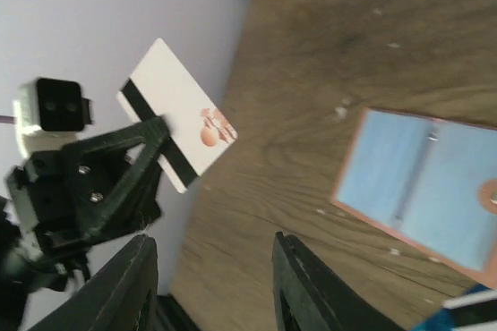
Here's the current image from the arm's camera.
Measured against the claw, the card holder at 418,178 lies right.
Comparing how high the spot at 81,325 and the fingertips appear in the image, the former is lower.
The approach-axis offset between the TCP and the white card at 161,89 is 13.9 cm.
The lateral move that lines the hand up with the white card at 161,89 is 3.3 cm to the left.
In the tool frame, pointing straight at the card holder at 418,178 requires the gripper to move down.
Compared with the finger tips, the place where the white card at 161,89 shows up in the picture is higher.
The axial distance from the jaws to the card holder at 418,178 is 17.1 cm.
